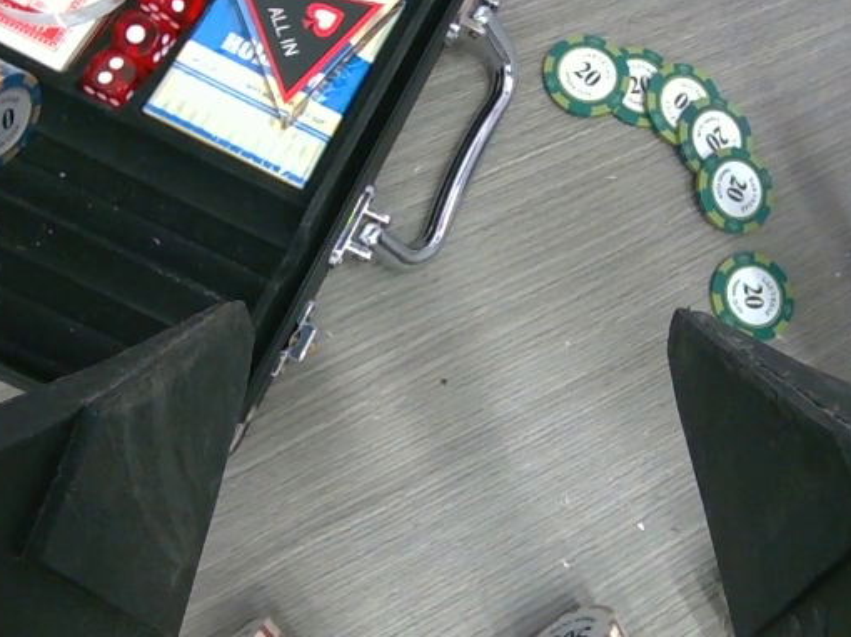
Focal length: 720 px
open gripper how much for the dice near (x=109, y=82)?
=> 0.8 inches
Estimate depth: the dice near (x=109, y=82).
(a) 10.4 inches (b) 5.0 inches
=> (a) 10.4 inches
